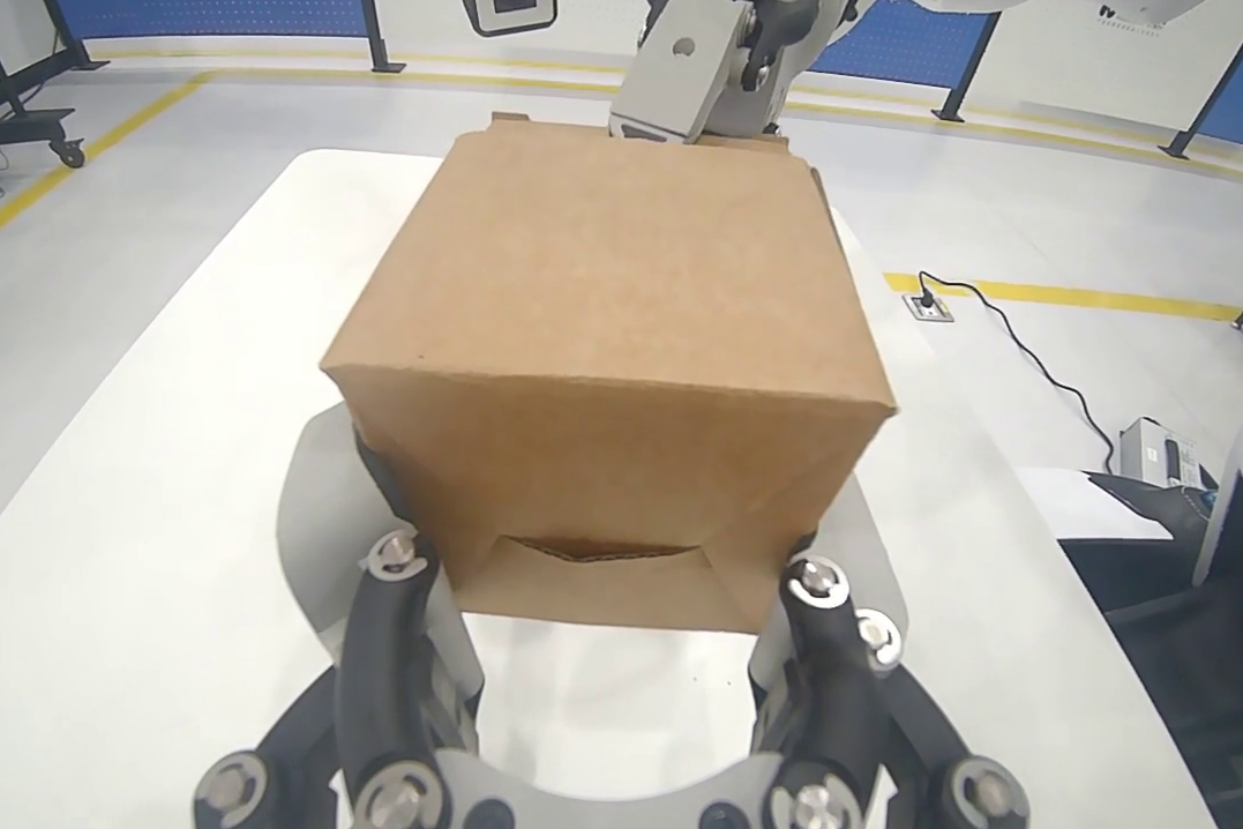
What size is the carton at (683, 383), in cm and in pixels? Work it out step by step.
Actual size ≈ 8.1 cm
Edge pixels: (327, 350), (897, 404)
Size in the image = √((897 − 327)² + (404 − 350)²) = 573 px
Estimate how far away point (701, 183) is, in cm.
11.1
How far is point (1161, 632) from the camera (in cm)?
56.5
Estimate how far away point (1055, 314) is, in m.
1.65
